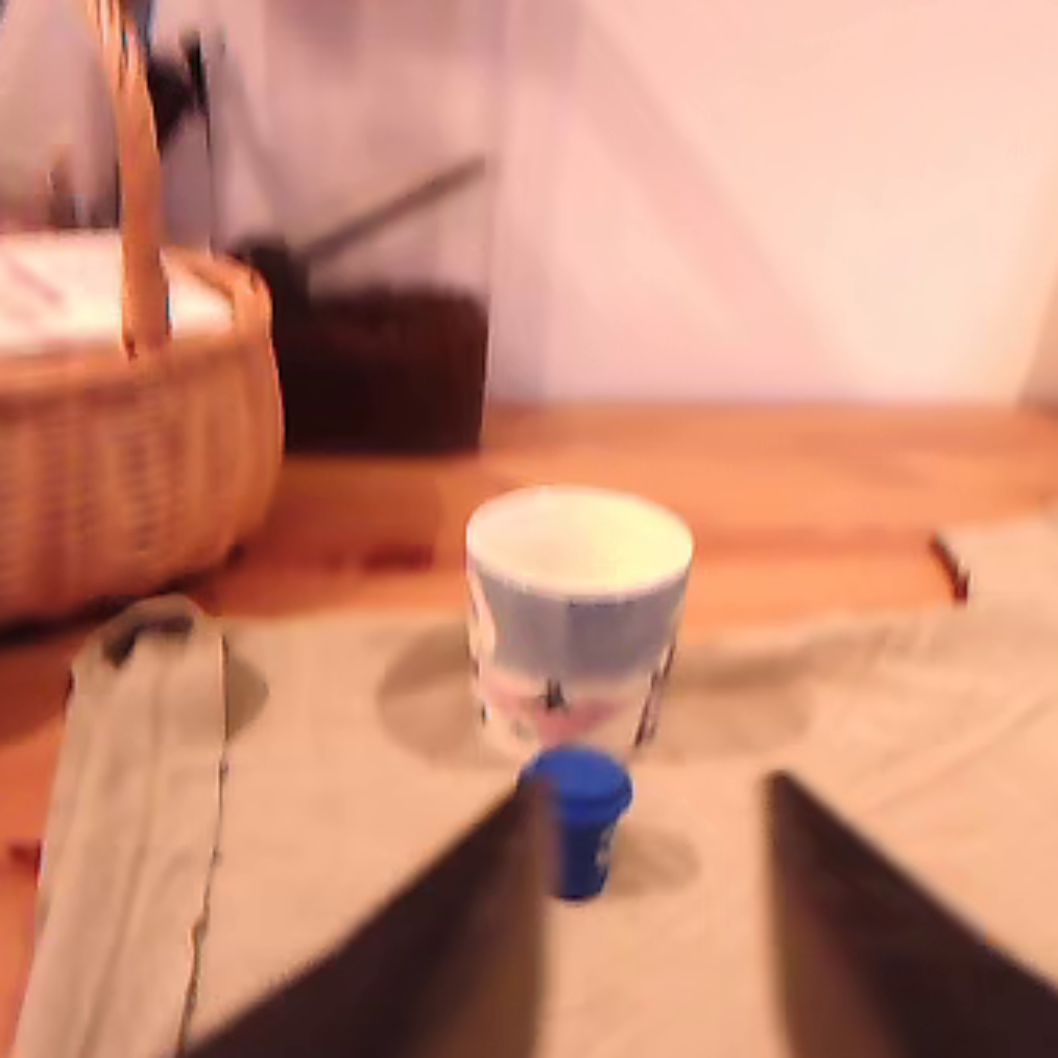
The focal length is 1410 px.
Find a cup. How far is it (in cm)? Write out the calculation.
Pixel: (577, 615)
Endpoints: (467, 621), (680, 621)
Apparent span = 680 - 467 = 213 px
True span: about 7.5 cm
Depth = focal length * true span / apparent span = 1410 * 7.5 / 213 = 49.6 cm
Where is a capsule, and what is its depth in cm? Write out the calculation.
Pixel: (577, 821)
Endpoints: (570, 746), (606, 886)
Apparent span = sqrt((606 - 570)^2 + (886 - 746)^2) = 145 px
True span: about 4.5 cm
Depth = focal length * true span / apparent span = 1410 * 4.5 / 145 = 43.8 cm
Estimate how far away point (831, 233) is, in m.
0.867
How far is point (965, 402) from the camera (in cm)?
92.9
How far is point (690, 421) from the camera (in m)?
0.855
